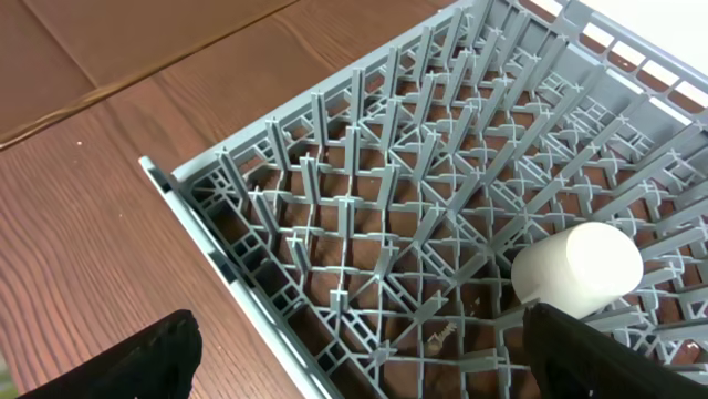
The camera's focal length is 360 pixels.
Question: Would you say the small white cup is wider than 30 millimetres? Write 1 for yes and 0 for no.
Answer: 1

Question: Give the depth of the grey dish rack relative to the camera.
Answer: That's 282 millimetres.

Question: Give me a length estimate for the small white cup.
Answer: close to 100 millimetres

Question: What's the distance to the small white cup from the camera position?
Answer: The depth is 267 millimetres.

